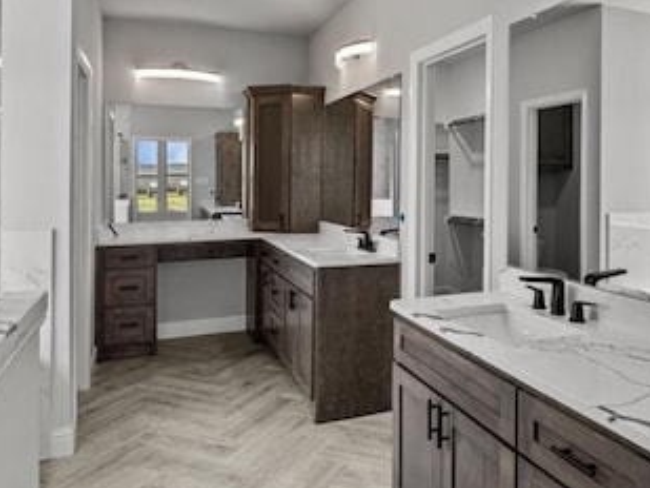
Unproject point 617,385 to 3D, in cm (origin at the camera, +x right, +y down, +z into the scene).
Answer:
(71, 34, 144)

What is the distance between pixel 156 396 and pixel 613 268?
10.3 feet

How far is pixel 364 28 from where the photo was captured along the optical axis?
14.5 ft

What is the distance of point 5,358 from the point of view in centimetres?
137

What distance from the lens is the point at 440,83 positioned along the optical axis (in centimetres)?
332

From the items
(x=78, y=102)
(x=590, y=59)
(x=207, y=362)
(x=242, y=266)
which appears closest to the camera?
(x=590, y=59)

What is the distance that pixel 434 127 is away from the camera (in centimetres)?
337

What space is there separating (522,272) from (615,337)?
619mm

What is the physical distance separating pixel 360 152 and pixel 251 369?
5.97 feet

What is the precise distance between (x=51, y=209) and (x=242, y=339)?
2518mm

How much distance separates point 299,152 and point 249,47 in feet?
4.35

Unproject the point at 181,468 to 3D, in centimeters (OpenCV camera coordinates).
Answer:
(-68, 110, 317)

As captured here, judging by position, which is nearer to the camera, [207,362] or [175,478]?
[175,478]

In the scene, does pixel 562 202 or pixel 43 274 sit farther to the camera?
pixel 43 274

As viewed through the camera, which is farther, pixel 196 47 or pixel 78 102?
pixel 196 47

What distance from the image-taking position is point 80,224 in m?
4.00

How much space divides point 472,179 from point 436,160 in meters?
0.42

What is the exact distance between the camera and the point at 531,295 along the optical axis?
2464mm

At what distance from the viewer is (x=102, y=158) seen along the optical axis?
5355mm

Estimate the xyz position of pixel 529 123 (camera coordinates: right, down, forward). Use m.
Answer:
(0.84, -0.50, 2.46)

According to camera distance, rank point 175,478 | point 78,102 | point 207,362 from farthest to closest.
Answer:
point 207,362
point 78,102
point 175,478

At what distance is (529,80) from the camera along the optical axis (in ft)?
8.01

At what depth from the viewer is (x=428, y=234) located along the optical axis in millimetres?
3441
